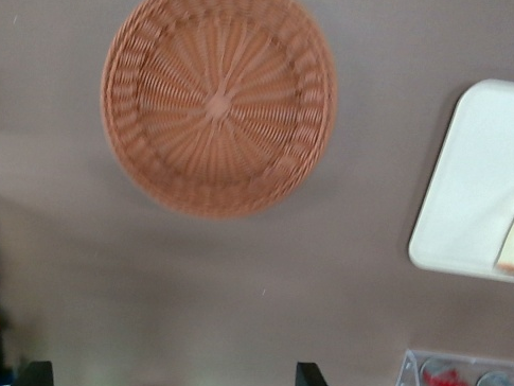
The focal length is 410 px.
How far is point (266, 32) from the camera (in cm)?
51.4
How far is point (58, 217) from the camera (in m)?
0.640
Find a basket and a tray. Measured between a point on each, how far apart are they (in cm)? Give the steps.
Basket: pixel (218, 94), depth: about 54.9 cm
Tray: pixel (480, 178), depth: about 57.2 cm
Difference across the image: about 38.3 cm
Depth difference = 57.2 - 54.9 = 2.3 cm
Distance = sqrt(difference across the image^2 + depth difference^2) = sqrt(38.3^2 + 2.3^2) = 38.4 cm
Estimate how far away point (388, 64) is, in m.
0.532
